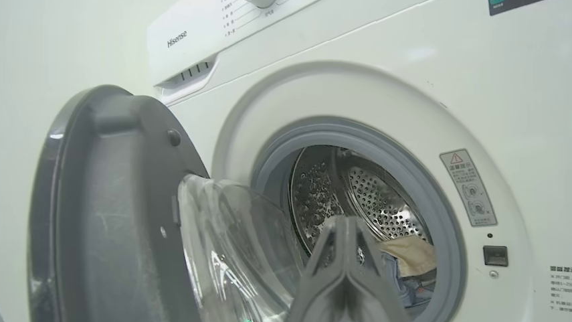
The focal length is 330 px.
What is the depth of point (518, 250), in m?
0.283
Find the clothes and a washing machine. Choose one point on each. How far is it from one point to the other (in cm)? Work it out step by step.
Clothes: pixel (407, 269), depth ≈ 46.9 cm
Washing machine: pixel (546, 122), depth ≈ 23.0 cm
Gap in the image plane ≈ 16.3 cm
Depth gap = 46.9 − 23.0 = 23.9 cm
Total distance = √(gap in the image plane² + depth gap²) = √(16.3² + 23.9²) = 28.9 cm
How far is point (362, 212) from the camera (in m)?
0.745
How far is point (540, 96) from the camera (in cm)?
22.6
